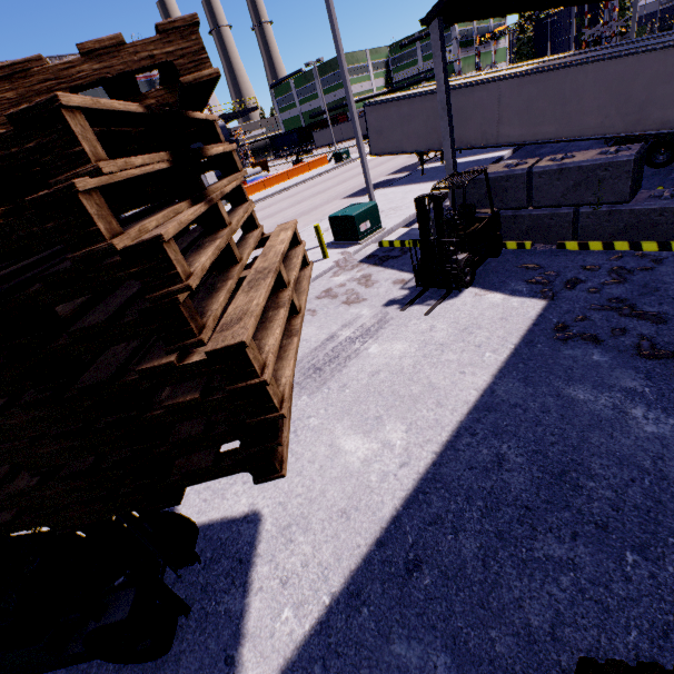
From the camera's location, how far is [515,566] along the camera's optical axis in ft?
11.3

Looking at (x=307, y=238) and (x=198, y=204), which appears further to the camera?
(x=307, y=238)

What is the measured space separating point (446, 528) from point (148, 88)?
45.7 m

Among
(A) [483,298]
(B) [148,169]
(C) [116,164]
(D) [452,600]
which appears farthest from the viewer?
(A) [483,298]

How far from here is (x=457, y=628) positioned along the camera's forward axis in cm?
318

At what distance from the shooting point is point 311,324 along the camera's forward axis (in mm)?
8846

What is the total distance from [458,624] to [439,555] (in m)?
0.59

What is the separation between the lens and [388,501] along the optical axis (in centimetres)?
437

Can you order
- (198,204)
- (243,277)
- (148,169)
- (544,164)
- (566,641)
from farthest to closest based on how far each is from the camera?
1. (544,164)
2. (566,641)
3. (243,277)
4. (198,204)
5. (148,169)

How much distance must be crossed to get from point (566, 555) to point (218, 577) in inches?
145

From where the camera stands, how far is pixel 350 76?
73744mm

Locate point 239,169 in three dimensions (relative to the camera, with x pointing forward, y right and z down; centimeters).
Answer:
(268, -74, -127)

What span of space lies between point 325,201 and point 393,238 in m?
11.8

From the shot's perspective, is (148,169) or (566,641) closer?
(148,169)

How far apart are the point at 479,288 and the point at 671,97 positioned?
11946 millimetres

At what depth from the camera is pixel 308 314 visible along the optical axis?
9.37 m

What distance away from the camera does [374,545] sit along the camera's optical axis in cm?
398

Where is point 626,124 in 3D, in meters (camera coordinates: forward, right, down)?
(13.47, 11.01, -8.10)

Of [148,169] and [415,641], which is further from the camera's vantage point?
[415,641]

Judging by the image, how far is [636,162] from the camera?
23.4 feet

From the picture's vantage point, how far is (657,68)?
40.0 feet

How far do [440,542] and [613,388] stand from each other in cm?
319

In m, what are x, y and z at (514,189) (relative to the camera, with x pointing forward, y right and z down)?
(8.83, 4.41, -3.67)
